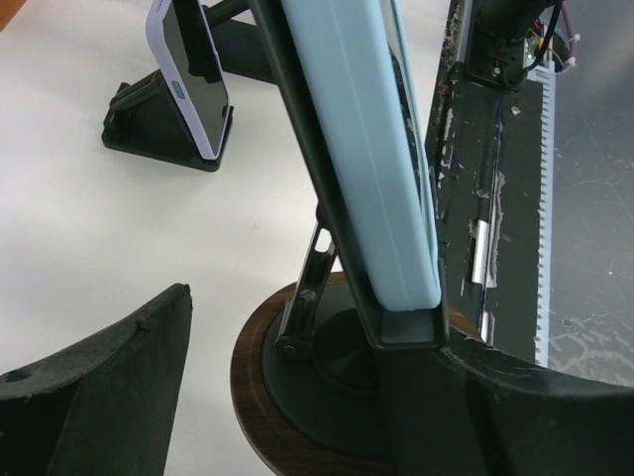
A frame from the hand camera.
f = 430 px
Let me know the depth of point (15, 115). Answer in centimeters. Approx. 38.5 cm
Quick check: how far is point (154, 205) from point (97, 439), in centimeters? Approx. 33.5 cm
Distance from point (231, 320) to point (252, 101), in centimeters? Approx. 23.2 cm
Range to point (97, 439), in centimeters? Approx. 7.0 cm
